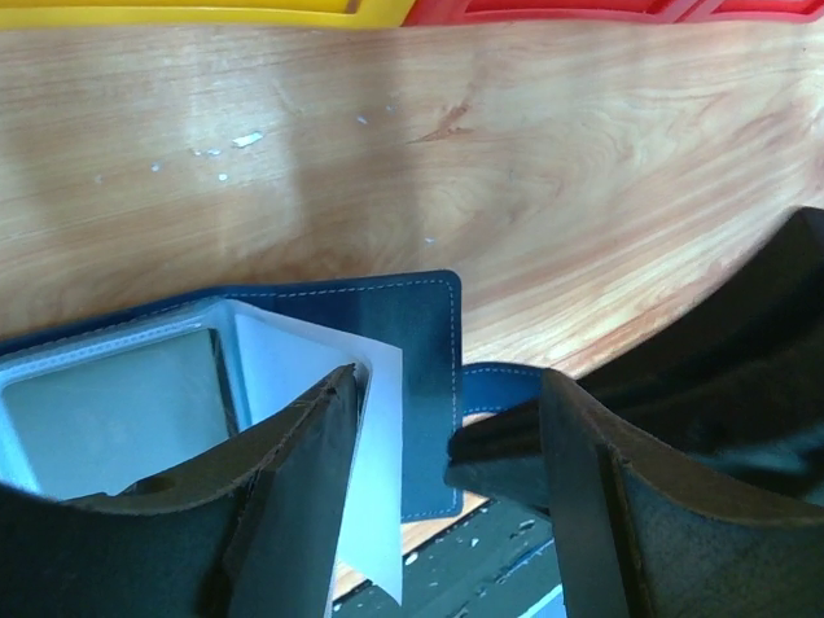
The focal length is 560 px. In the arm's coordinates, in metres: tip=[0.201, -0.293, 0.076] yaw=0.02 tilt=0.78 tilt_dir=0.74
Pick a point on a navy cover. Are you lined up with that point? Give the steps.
Navy cover: at (430, 372)
Spot straight below the gripper: (362, 320)
Offset right in the picture ≈ 0.021 m
Offset up in the picture ≈ -0.021 m
Picture right, in the arm's axes = (cos(yaw), sin(yaw)) = (cos(0.02), sin(0.02)) = (1.000, 0.020)
Picture up, in the arm's axes = (-sin(yaw), cos(yaw)) = (-0.020, 1.000)
Move = offset right × picture right + offset up × picture up = 0.021 × (1.000, 0.020) + (-0.021) × (-0.020, 1.000) = (0.021, -0.021) m
Target = tip + move = (0.201, -0.293) + (0.021, -0.021) = (0.222, -0.314) m
Length of the move = √(0.021² + (-0.021)²) = 0.030 m
Lined up (within 0.02 m)? 0.030 ≥ 0.02, so no
